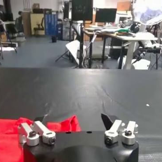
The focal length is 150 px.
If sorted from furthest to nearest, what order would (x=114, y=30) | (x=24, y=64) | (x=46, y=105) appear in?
(x=24, y=64)
(x=114, y=30)
(x=46, y=105)

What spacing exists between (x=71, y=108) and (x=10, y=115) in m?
0.132

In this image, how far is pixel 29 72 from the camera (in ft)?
1.693

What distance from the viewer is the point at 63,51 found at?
13.665 ft

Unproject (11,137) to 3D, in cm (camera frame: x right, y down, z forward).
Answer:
(-11.1, 9.0, 22.2)

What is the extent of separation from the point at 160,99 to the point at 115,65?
9.237ft

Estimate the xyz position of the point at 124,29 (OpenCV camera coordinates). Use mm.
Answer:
(490, -584, 1697)

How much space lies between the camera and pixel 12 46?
4.501 m

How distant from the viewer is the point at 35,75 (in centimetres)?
49.2

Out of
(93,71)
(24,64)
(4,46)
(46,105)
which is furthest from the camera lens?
(4,46)

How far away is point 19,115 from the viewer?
29.5 cm

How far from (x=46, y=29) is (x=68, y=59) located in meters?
4.166

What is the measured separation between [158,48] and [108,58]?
2.264 metres

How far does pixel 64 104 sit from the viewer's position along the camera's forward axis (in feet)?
1.121

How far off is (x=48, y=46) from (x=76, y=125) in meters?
4.869

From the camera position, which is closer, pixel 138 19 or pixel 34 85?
pixel 34 85

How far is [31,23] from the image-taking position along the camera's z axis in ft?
22.149

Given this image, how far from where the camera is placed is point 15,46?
14.668 ft

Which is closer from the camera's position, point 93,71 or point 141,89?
point 141,89

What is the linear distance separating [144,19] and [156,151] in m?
1.396

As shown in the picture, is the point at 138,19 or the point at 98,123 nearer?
the point at 98,123

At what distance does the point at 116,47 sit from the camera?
3.673 metres

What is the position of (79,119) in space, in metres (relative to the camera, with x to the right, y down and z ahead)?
(-0.004, 0.078, 0.297)
